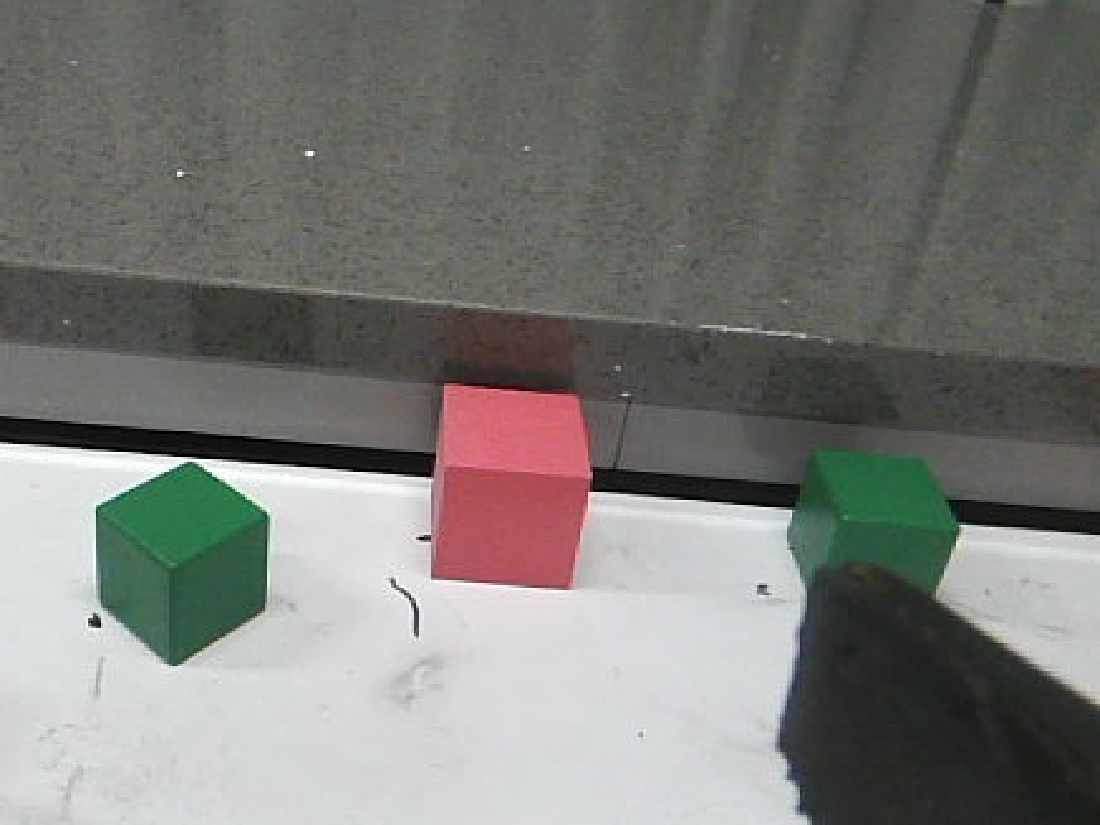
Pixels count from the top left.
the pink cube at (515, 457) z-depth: 496mm
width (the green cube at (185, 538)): 72mm
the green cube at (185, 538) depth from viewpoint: 456mm
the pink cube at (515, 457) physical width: 61mm
